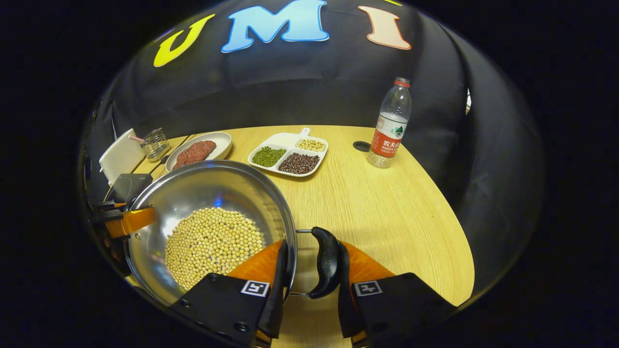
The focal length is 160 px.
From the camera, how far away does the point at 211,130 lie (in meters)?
0.504

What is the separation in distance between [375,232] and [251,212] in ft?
0.612

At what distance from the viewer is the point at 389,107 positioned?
24.9 cm

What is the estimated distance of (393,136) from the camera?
276 mm

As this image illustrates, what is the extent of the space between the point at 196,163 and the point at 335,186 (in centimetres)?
25.3

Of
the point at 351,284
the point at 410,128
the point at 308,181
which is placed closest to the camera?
the point at 351,284

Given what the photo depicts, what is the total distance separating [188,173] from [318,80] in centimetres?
46.5

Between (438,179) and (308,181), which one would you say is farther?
(438,179)

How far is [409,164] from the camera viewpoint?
35.2 cm

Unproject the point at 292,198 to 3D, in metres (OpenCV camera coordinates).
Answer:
(-0.033, 0.041, 0.264)

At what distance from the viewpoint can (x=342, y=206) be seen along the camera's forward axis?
25.0 cm

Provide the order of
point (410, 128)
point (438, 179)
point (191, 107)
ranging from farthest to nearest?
point (438, 179), point (410, 128), point (191, 107)

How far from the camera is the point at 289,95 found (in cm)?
44.4

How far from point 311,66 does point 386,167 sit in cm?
41.4

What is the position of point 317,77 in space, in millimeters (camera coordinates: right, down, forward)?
(22, -368, 399)

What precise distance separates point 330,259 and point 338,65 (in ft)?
1.809

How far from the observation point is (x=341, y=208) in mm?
246

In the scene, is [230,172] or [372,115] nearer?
[230,172]

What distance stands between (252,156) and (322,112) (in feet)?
1.009

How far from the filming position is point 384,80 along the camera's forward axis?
0.396 metres

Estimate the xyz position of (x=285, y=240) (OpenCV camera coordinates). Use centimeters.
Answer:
(-2.4, 6.5, 13.1)

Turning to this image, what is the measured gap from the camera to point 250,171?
0.626 ft
